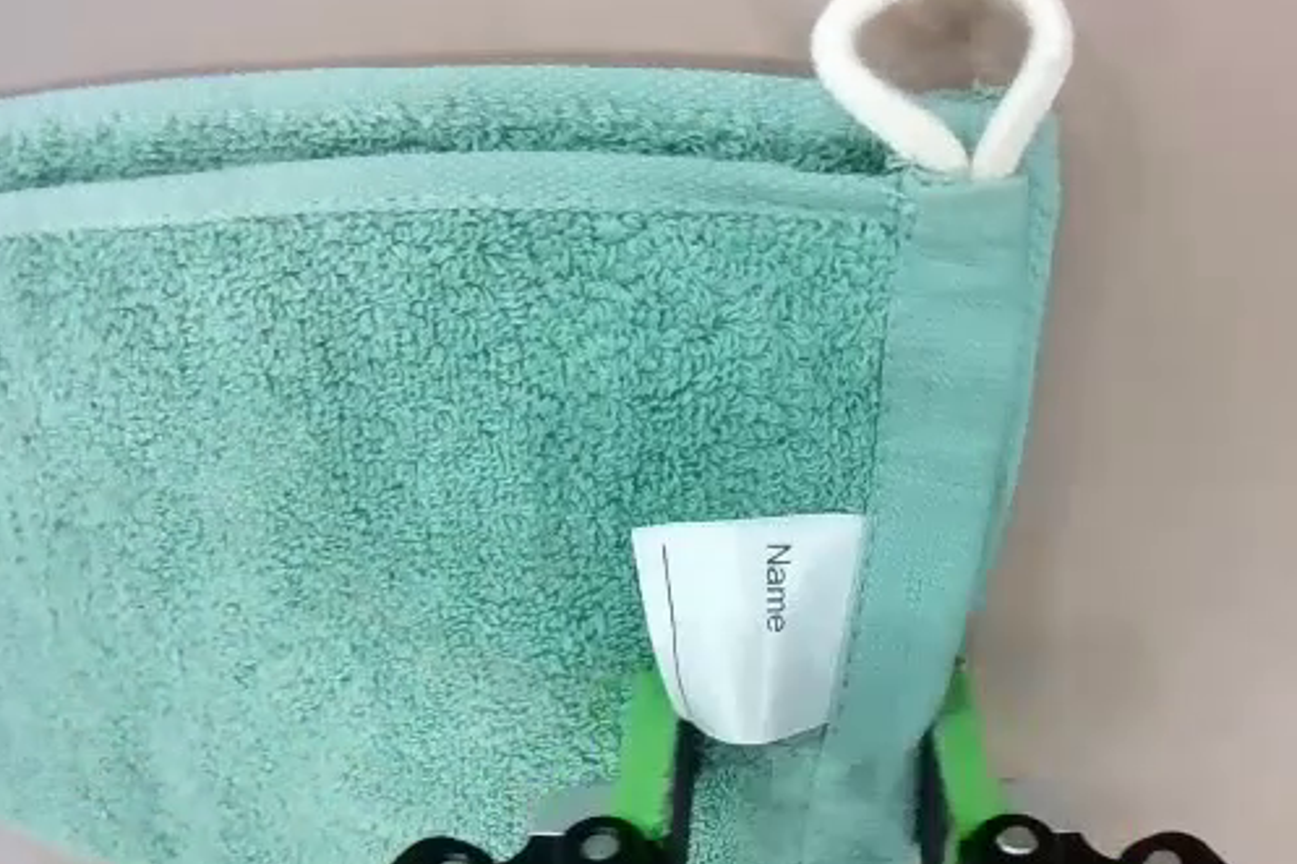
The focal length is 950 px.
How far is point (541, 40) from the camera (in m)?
0.117
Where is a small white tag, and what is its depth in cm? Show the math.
Position in the image: (745, 599)
Opposite edges: (650, 638), (845, 624)
Size in the image = sqrt((845 - 650)^2 + (638 - 624)^2) = 196 px
Real size ≈ 2.8 cm
Distance = focal length * real size / size in the image = 950 * 2.8 / 196 = 13.6 cm
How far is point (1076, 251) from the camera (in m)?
0.125
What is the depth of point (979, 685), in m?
0.155
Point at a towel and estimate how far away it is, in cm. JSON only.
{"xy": [335, 364], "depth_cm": 13.0}
